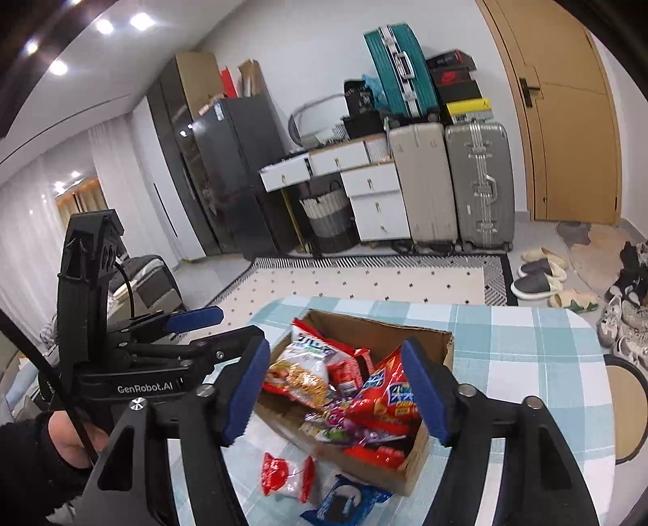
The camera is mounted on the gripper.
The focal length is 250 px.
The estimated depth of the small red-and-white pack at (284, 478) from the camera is 23.8 centimeters.
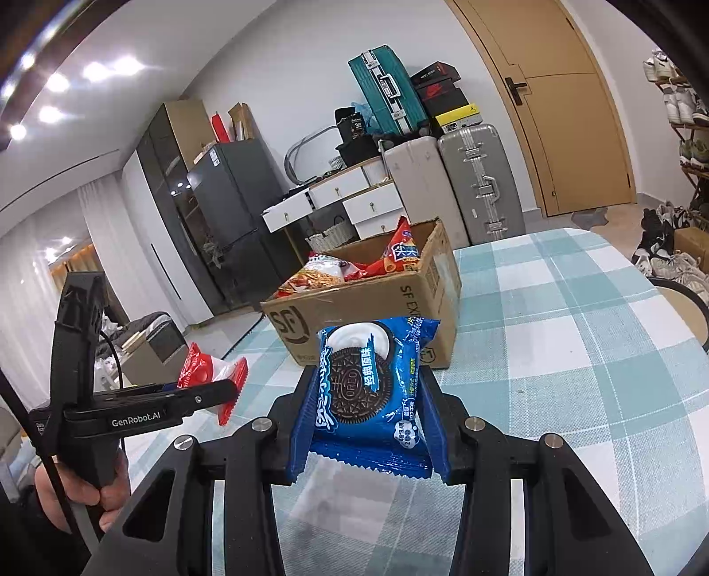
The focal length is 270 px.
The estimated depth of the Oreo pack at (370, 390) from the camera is 10.4 centimeters.
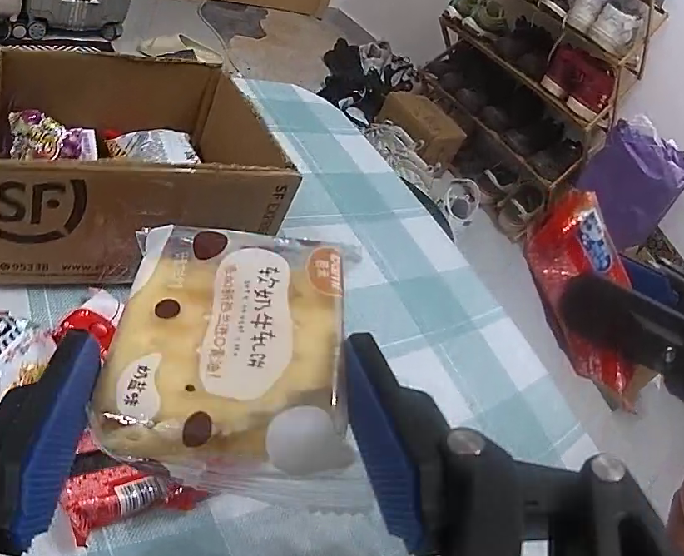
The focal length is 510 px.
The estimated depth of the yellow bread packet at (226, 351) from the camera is 13.3 centimeters.
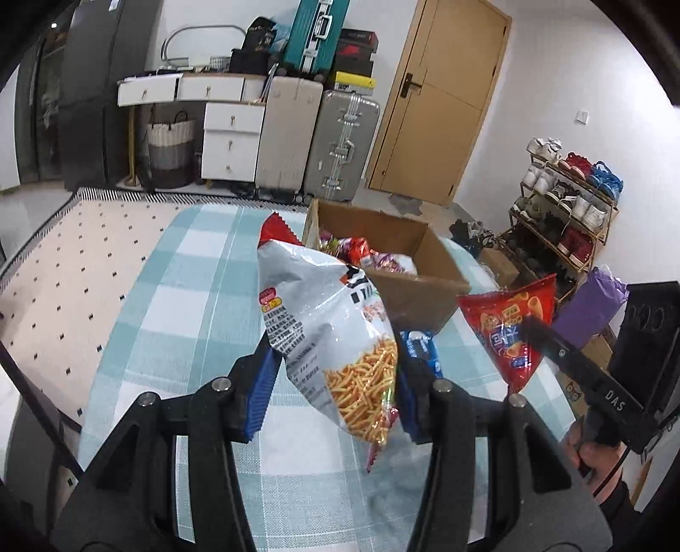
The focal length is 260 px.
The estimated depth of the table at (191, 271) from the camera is 38.9 centimeters.
